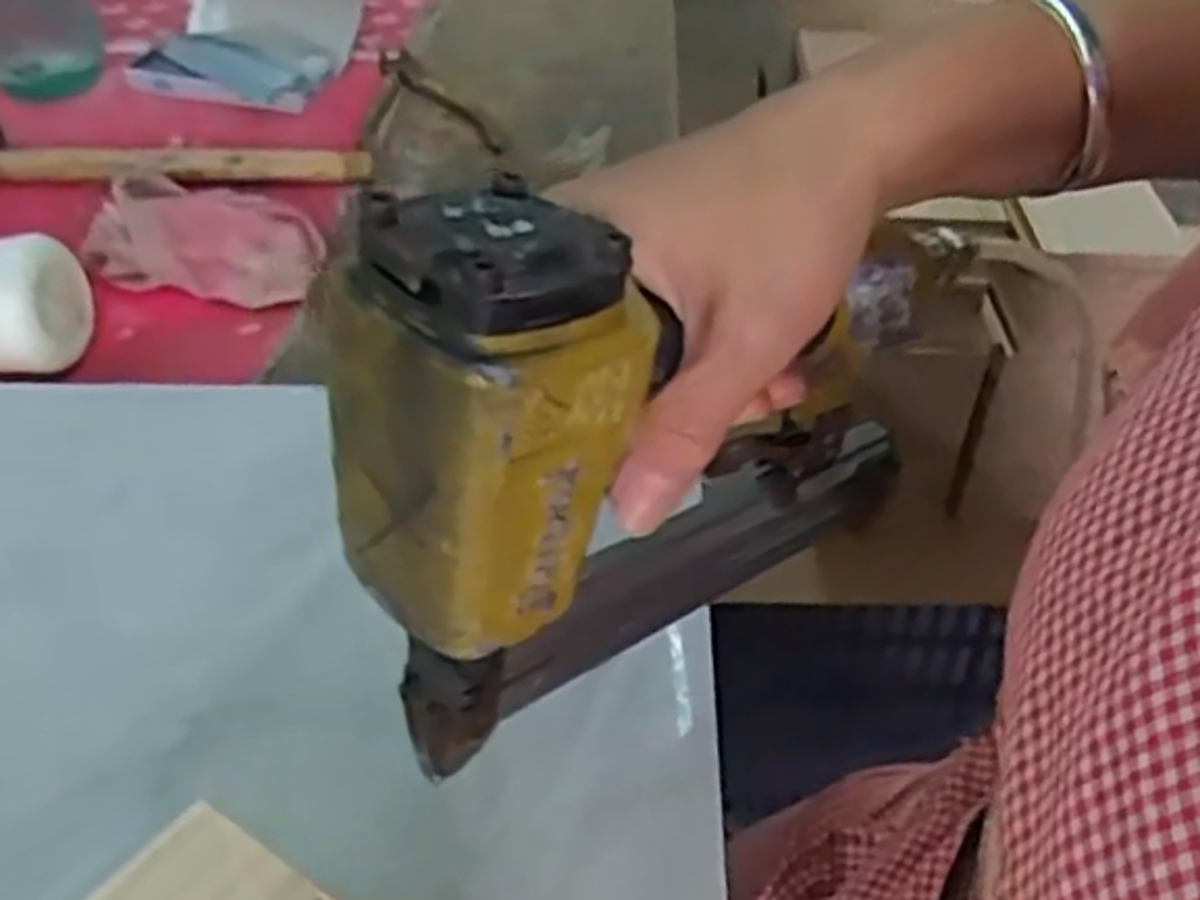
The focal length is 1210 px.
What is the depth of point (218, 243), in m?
0.63
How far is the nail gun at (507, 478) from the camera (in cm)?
34.4
